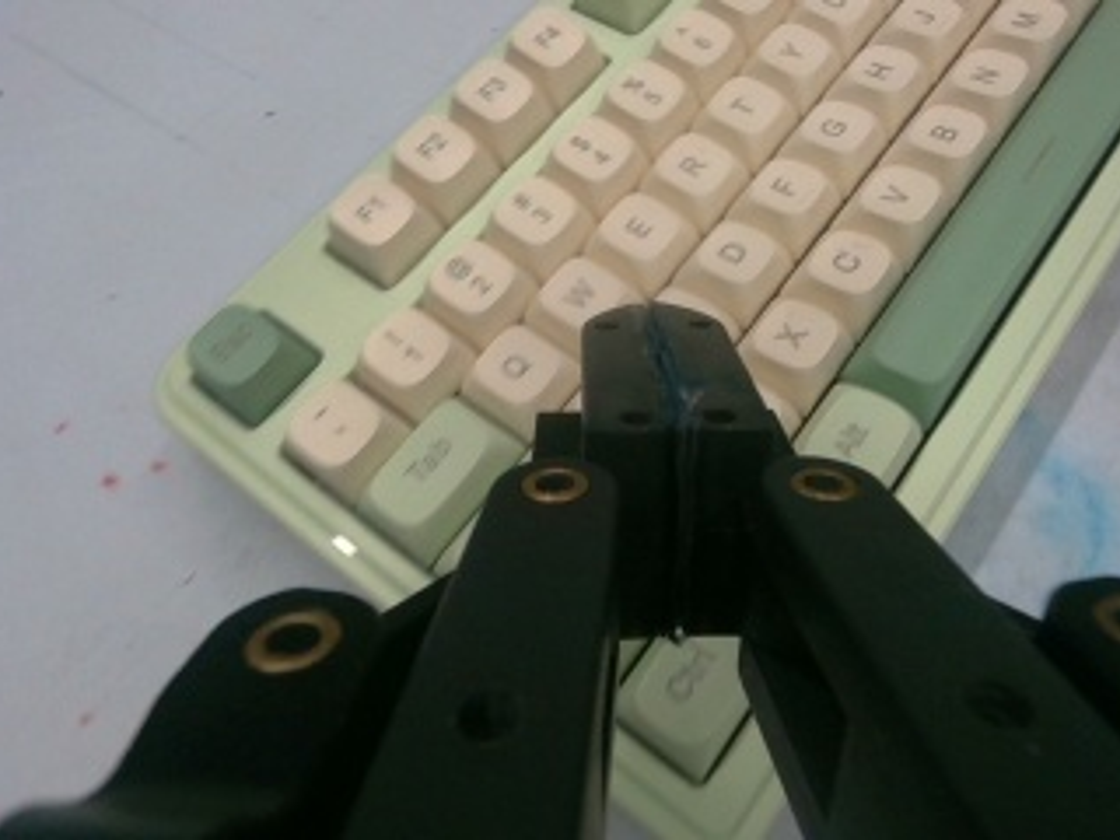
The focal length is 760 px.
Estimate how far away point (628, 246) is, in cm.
14.7
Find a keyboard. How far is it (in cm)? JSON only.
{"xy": [855, 173], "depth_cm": 15.2}
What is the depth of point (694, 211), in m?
0.152
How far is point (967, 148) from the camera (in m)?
0.148
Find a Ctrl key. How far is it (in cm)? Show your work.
Pixel: (253, 358)
Endpoints: (210, 321), (285, 395)
Apparent span = sqrt((285 - 210)^2 + (395 - 321)^2) = 105 px
True span ≈ 1.9 cm
Depth = focal length * true span / apparent span = 760 * 1.9 / 105 = 13.8 cm
